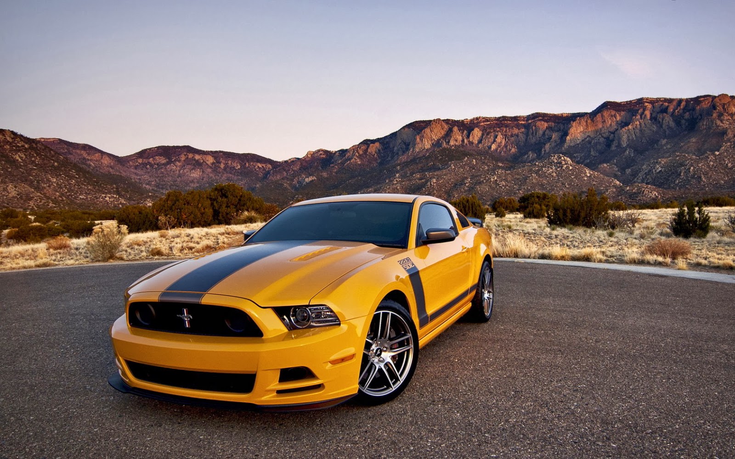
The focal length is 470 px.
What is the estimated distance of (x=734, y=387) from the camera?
3.56 m

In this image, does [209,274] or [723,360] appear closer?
[209,274]

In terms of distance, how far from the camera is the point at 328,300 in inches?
113

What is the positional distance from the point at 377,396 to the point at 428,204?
2309 mm

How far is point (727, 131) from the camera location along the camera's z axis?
72.6 meters

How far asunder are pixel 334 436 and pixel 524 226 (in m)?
25.8

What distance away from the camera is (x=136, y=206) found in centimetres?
3609

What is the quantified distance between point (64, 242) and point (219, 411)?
21078 millimetres

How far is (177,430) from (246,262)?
1.18 metres

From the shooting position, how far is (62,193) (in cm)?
6109

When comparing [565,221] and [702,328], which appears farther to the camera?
[565,221]

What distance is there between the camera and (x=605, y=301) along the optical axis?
6.77 metres

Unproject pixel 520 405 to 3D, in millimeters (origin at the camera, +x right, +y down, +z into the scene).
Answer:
(1062, 1229, 3248)

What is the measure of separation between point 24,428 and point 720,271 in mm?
12020

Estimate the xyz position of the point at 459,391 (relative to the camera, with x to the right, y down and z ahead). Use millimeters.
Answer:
(695, 1229, 3543)

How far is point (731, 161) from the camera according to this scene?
2467 inches

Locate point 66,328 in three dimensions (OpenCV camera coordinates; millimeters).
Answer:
(-3713, 1221, 5758)

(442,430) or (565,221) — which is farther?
(565,221)

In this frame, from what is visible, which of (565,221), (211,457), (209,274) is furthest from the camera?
(565,221)

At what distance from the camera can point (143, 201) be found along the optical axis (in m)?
68.4

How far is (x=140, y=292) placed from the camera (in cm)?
319

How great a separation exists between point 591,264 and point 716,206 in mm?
44748

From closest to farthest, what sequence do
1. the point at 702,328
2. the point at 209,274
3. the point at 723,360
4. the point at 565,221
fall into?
1. the point at 209,274
2. the point at 723,360
3. the point at 702,328
4. the point at 565,221
